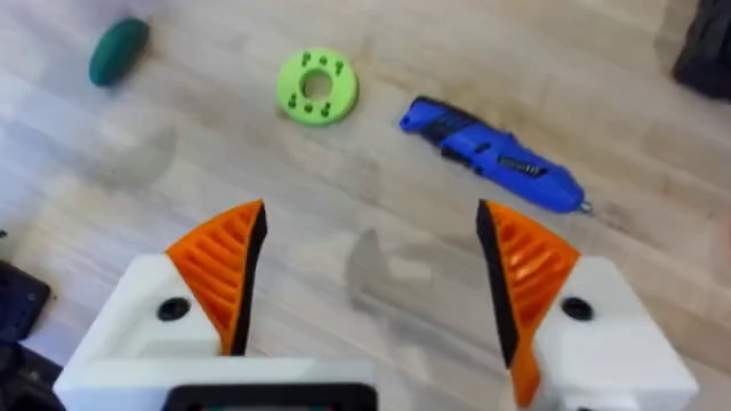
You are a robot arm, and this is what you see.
Query: Please work out how wide the lime-green disc is.
(A) 0.025 m (B) 0.089 m (C) 0.048 m (D) 0.167 m
Result: B
Query: depth from camera for the dark green vegetable
(A) 0.472 m (B) 0.141 m (C) 0.865 m (D) 0.258 m
Result: A
Query: What's the depth to the lime-green disc?
(A) 0.969 m (B) 0.218 m (C) 2.044 m (D) 0.459 m
Result: D
Query: Tell me the distance between the dark green vegetable at (122, 41) and the lime-green disc at (315, 112).
(A) 0.495 m (B) 0.236 m
Result: B
